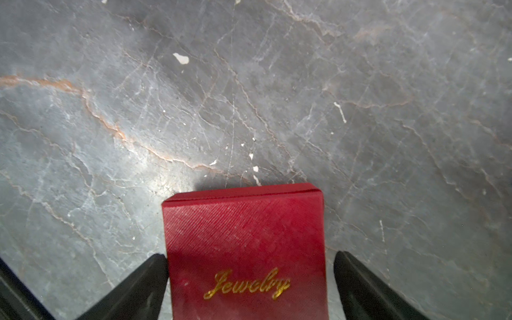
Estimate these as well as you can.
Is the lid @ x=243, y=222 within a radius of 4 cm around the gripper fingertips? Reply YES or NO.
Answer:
YES
